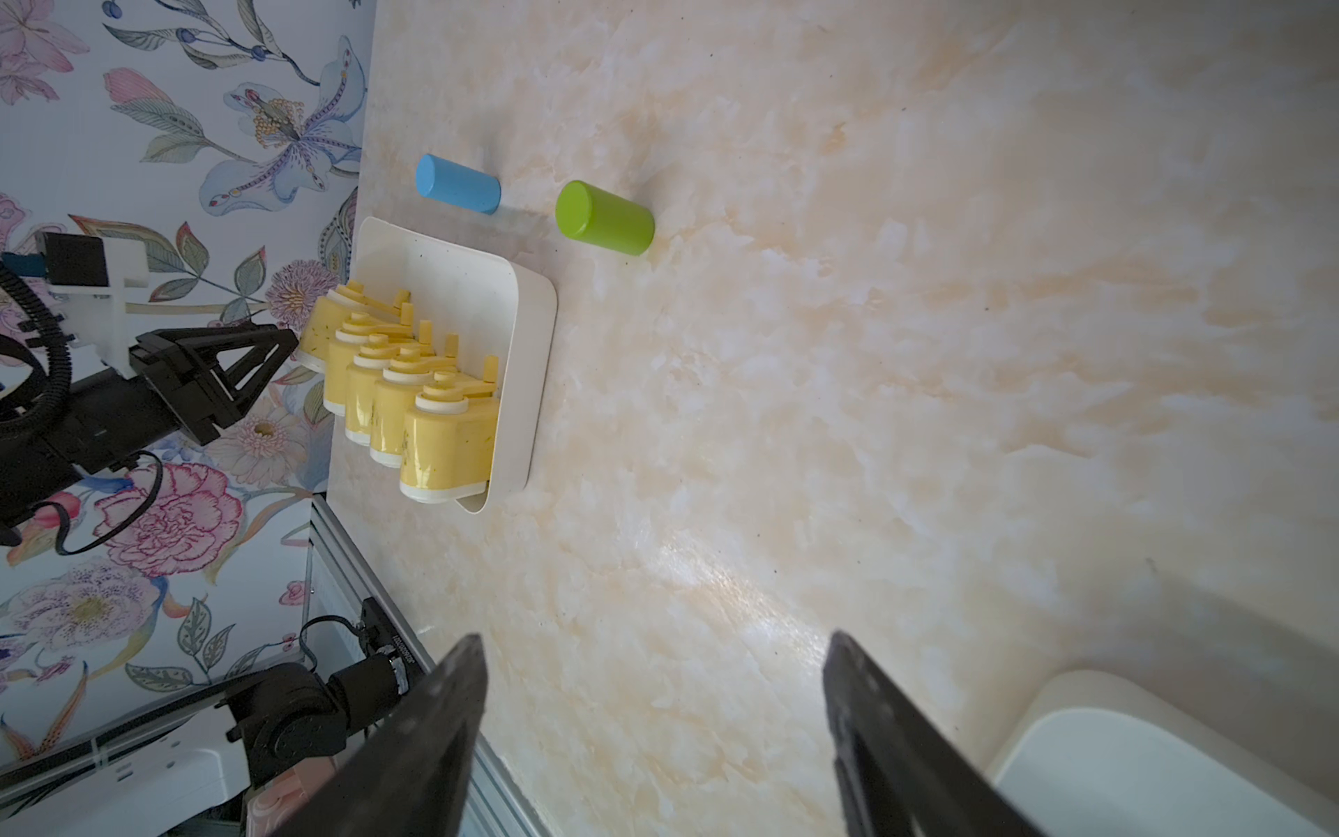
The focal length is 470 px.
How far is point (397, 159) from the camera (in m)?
0.494
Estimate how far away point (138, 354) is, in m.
0.318
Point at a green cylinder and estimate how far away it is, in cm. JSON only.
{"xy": [602, 219], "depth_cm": 26.0}
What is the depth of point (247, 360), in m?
0.382
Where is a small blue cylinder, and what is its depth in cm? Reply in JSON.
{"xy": [453, 184], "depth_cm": 35.9}
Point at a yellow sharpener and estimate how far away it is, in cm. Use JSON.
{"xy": [341, 300], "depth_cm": 42.5}
